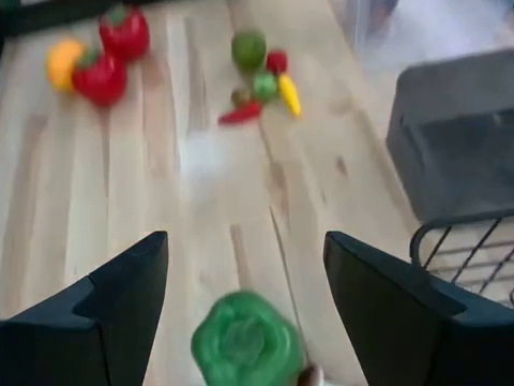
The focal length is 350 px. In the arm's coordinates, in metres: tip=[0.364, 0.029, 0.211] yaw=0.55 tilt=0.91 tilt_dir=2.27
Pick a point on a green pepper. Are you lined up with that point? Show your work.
Green pepper: pixel (246, 349)
Going straight down, the gripper lands at: (277, 328)
Gap right in the image ~ -0.021 m
Gap up in the image ~ -0.013 m
Image right, in the arm's axes = (cos(yaw), sin(yaw)) = (cos(0.55), sin(0.55)) = (0.853, 0.523)
Image up, in the arm's axes = (-sin(yaw), cos(yaw)) = (-0.523, 0.853)
Move = gap right * image right + gap up * image up = -0.021 * (0.853, 0.523) + (-0.013) * (-0.523, 0.853) = (-0.011, -0.022) m
Goal = tip + move = (0.364, 0.029) + (-0.011, -0.022) = (0.353, 0.007) m
Distance to move = sqrt((-0.011)**2 + (-0.022)**2) = 0.025 m
Lined up (within 0.02 m)? 0.025 >= 0.02, so no
